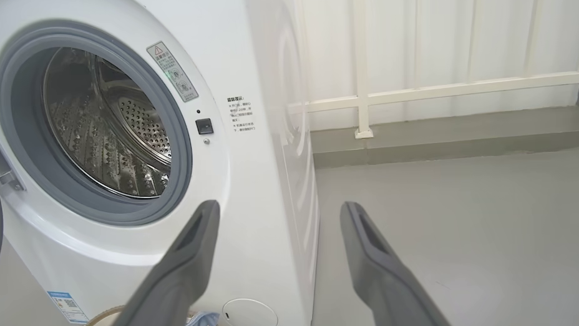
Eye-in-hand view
Query: I'd like the distance from the camera to the cream railing seen at (x=434, y=88). (Use n/a if it's out of view.)
Result: 109.8 centimeters
Query: Give a pixel on a low grey kerb, and its distance along the optical axis in centimeters. (Use n/a if it's out of view.)
Result: (x=465, y=135), 114.5 centimeters
